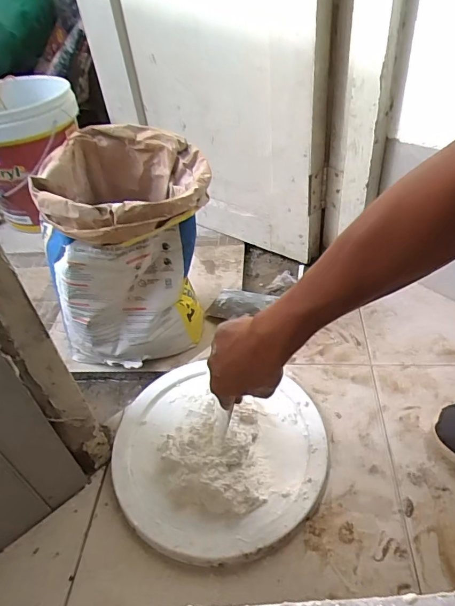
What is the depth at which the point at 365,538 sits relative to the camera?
1.734 ft

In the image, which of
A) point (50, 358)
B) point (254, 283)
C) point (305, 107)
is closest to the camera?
point (50, 358)

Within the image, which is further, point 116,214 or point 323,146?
point 323,146

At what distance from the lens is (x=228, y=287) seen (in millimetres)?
977

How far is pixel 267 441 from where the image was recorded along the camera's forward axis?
2.050 feet

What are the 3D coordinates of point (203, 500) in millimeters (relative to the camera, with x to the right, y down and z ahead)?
(-32, 260, 562)

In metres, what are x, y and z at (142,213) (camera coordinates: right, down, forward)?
(-0.113, -0.119, 0.570)

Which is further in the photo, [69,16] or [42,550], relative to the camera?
[69,16]

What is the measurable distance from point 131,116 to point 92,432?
2.794ft

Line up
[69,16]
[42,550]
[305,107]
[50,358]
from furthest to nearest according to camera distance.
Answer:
[69,16] → [305,107] → [42,550] → [50,358]

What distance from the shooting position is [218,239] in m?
1.15

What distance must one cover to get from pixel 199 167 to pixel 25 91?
86.9 cm

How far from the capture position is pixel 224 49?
33.25 inches

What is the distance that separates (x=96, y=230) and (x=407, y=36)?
1.918 ft

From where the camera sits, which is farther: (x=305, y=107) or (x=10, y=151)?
(x=10, y=151)

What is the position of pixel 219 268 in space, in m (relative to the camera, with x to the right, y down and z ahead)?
(-0.020, -0.084, 1.037)

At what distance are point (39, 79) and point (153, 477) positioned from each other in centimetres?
115.7

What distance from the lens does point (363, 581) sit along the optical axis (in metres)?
0.49

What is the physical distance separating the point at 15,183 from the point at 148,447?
0.88m

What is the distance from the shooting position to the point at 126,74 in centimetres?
103.7

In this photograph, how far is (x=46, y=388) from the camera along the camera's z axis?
49.4cm

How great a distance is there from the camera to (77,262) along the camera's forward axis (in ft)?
2.06

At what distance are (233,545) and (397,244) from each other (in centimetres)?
39.9
